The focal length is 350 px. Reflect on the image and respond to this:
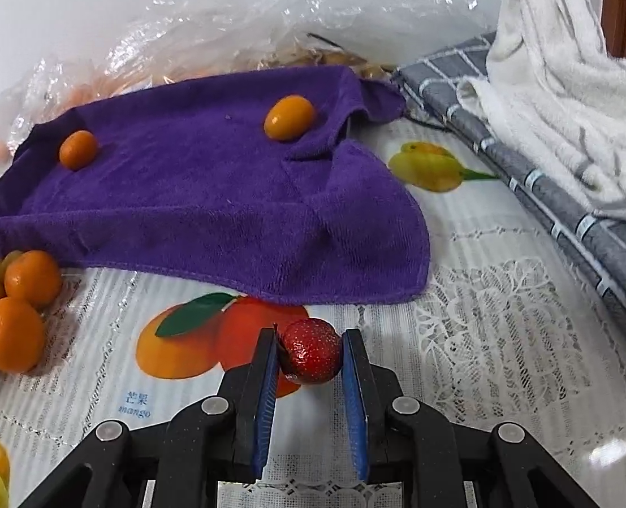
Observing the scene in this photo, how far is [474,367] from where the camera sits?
0.126 meters

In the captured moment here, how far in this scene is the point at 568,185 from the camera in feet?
0.506

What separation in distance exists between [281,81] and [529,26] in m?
0.220

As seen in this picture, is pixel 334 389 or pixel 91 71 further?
pixel 91 71

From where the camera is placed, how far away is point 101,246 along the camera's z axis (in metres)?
0.173

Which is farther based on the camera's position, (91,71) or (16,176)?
(91,71)

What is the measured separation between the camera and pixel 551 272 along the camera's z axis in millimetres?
152

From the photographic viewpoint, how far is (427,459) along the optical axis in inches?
2.26

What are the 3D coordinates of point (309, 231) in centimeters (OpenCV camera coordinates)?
(-0.1, -0.9, 14.5)

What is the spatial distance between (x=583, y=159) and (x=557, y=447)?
0.151 m

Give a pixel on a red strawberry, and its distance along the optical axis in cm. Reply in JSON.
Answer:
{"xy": [310, 351], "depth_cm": 10.8}

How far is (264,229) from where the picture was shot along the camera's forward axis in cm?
14.8

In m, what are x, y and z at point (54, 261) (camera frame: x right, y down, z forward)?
(-0.158, 0.005, 0.170)

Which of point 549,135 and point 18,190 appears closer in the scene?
point 549,135

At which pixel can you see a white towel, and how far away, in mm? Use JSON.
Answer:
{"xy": [586, 109], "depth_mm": 147}

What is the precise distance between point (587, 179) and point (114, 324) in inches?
10.51

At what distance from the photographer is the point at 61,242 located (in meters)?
0.174

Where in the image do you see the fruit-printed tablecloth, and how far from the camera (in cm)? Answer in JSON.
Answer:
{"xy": [501, 318], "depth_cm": 14.0}

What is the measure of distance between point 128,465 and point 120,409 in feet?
0.277

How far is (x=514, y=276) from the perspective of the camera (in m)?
0.154
